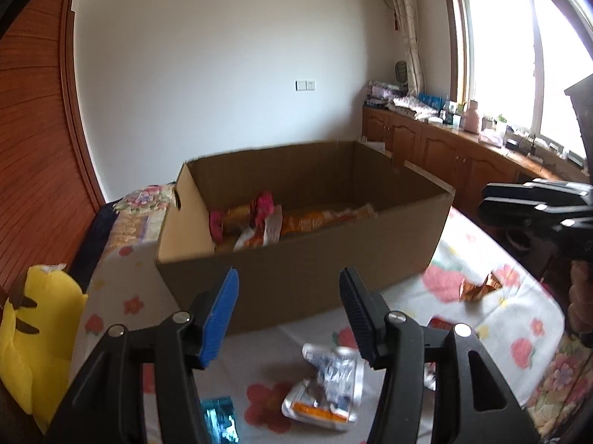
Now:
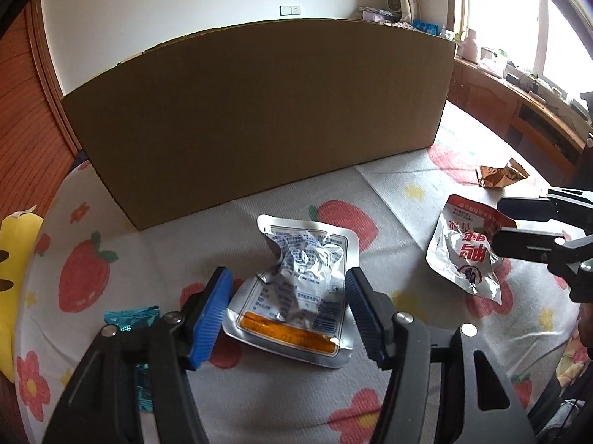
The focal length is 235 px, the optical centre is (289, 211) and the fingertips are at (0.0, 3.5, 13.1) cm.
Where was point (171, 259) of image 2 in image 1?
[235, 365]
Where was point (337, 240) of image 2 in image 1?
[350, 357]
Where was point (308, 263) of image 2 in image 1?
[332, 375]
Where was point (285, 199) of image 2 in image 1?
[316, 326]
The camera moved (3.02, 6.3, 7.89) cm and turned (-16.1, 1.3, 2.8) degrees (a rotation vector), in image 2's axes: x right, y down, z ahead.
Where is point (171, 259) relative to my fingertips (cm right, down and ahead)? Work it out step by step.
In image 1: (235, 365)
Lens distortion: significant, but it mostly cancels in the depth
Corrected for the turn = (235, 365) rotated by (16.1, -1.3, -2.8) degrees = (242, 286)
Parallax in x = 242 - 171 = 71 px
Pixels from centre = 242 - 289 = -47 px
Depth = (focal length * move right - pixels from centre * move ahead) / parallax = (235 * 3.02 - (-47) * 7.89) / 71 = (709.7 - (-370.83)) / 71 = 1080.53 / 71 = 15.2 cm
Right of the camera: about -8.6 cm
Down from the camera: about 3.5 cm
From the fingertips = (right, down, depth) - fingertips = (-8.6, 3.5, 15.2) - (0.0, 3.5, 13.1) = (-8.6, 0.0, 2.1) cm
Between the fingers? no
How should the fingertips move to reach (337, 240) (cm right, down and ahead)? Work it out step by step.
In image 1: (350, 357)
Lens distortion: too large to triangulate
Depth: about 13.7 cm
Right of the camera = (x - centre x) * depth / focal length = (337 - 289) * 13.7 / 235 = 2.8 cm
Down from the camera = (y - centre y) * depth / focal length = (240 - 211) * 13.7 / 235 = 1.7 cm
From the fingertips = (right, down, depth) - fingertips = (2.8, 1.7, 13.7) - (0.0, 3.5, 13.1) = (2.8, -1.8, 0.6) cm
Between the fingers? maybe
